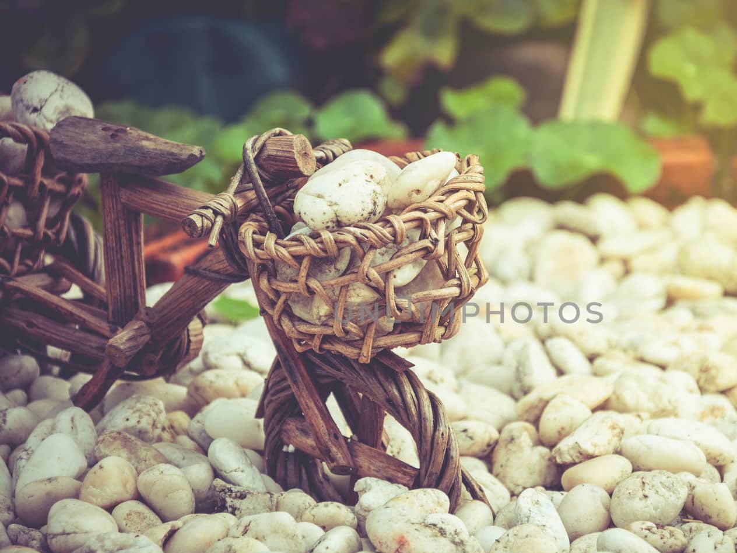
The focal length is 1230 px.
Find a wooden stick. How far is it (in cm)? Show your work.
Location: (312, 402)
Endpoints: (254, 279), (345, 473)
Size in pixels = √((345 − 254)² + (473 − 279)²) = 214 px
Real size ≈ 9.5 cm
Distance = focal length × real size / size in pixels = 1230 × 9.5 / 214 = 54.6 cm
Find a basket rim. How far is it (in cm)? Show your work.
Location: (385, 220)
Endpoints: (241, 242), (483, 188)
Size in pixels = √((483 − 241)² + (242 − 188)²) = 248 px
Real size ≈ 9.9 cm
Distance = focal length × real size / size in pixels = 1230 × 9.9 / 248 = 49.1 cm
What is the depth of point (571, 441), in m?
0.602
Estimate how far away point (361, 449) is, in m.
0.558
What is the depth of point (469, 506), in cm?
56.1
